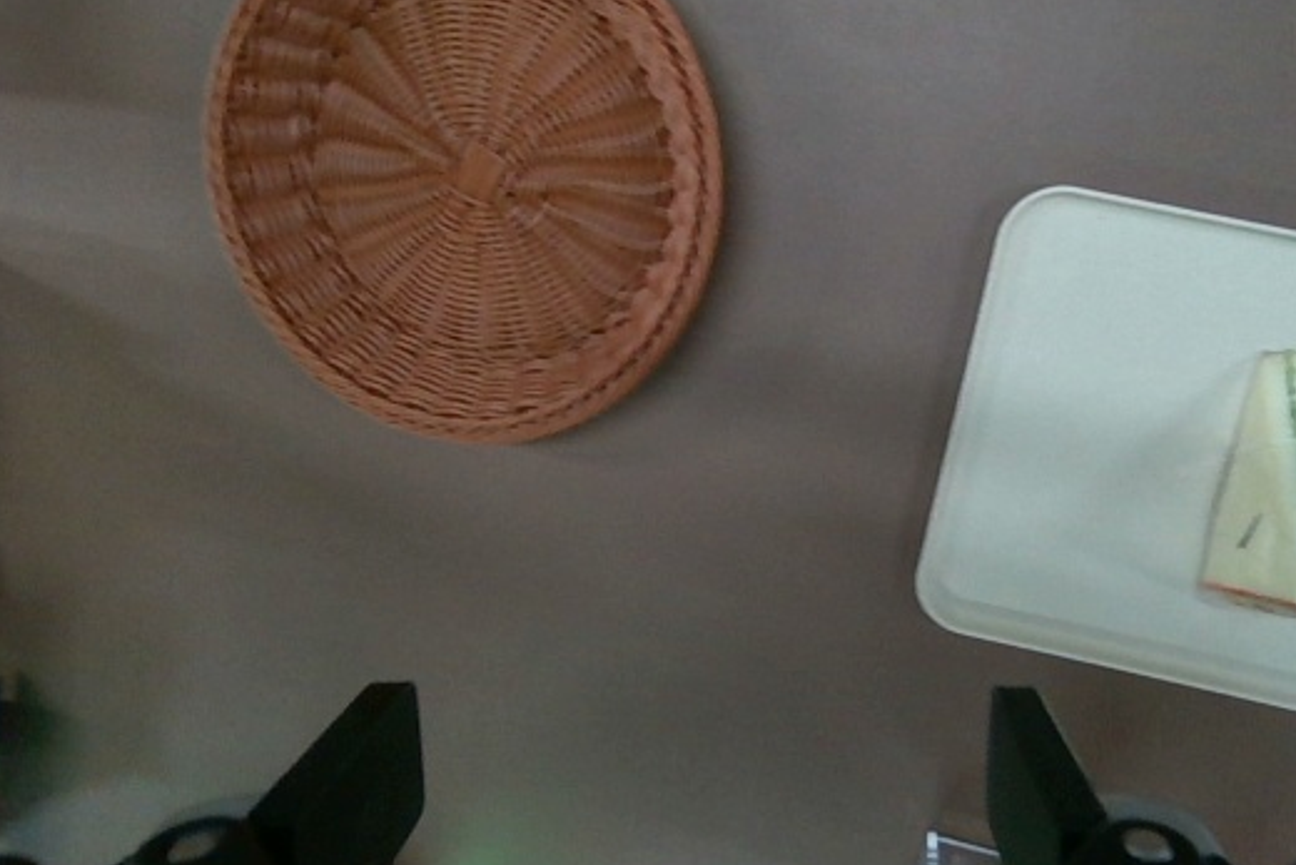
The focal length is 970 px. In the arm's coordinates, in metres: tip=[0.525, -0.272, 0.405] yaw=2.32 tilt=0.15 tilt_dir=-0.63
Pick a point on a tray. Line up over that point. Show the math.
Tray: pixel (1130, 312)
Spot straight below the gripper: (864, 342)
Gap right in the image: about 0.146 m
Gap up in the image: about 0.019 m
Image right, in the arm's axes = (cos(yaw), sin(yaw)) = (cos(2.32), sin(2.32)) = (-0.681, 0.732)
Image up, in the arm's axes = (-sin(yaw), cos(yaw)) = (-0.732, -0.681)
Move = gap right * image right + gap up * image up = 0.146 * (-0.681, 0.732) + 0.019 * (-0.732, -0.681) = (-0.113, 0.094) m
New position = tip + move = (0.525, -0.272) + (-0.113, 0.094) = (0.412, -0.178) m
Distance to move = sqrt((-0.113)^2 + 0.094^2) = 0.147 m
Lined up to begin with (within 0.02 m)? 0.147 >= 0.02, so no
